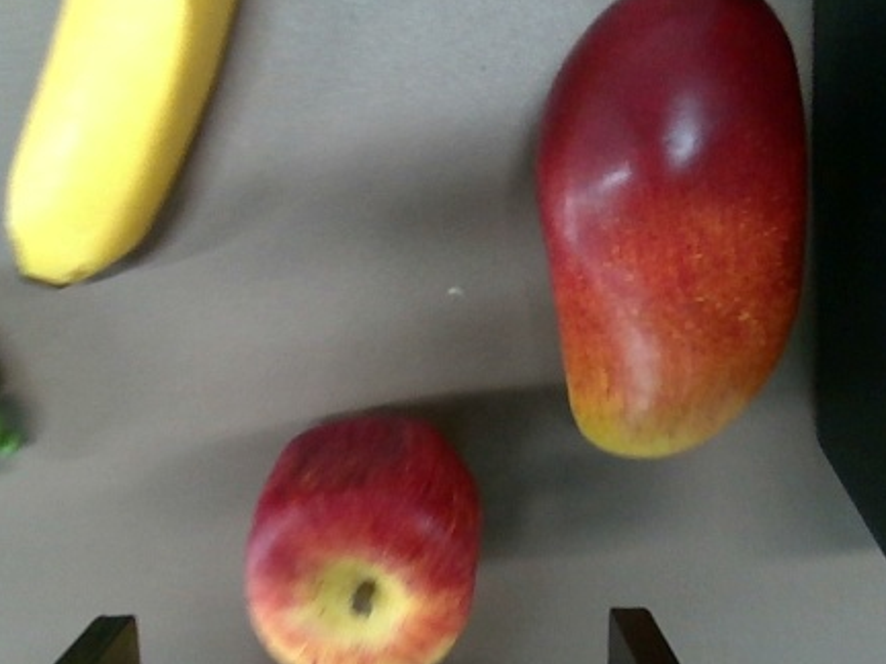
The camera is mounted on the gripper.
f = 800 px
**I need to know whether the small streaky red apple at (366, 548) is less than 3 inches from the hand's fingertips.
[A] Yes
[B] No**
A

